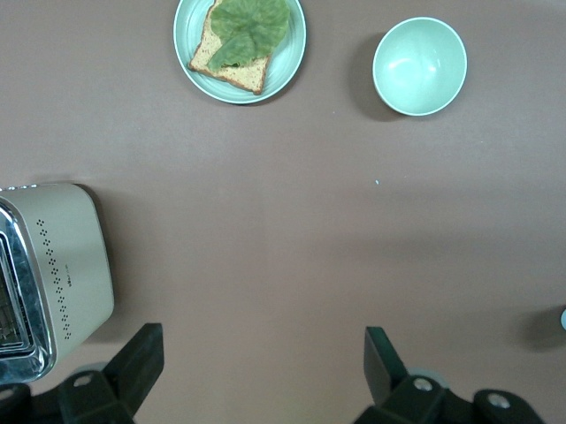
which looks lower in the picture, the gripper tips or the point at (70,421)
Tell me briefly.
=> The point at (70,421) is lower in the picture.
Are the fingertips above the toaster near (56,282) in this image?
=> No.
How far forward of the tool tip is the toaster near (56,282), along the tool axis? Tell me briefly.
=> Roughly 283 mm ahead of the tips.
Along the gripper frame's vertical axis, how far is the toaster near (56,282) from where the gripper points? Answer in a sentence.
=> You'd move 51 mm down.
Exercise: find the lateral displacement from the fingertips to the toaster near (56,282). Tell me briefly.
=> Roughly 295 mm to the left.
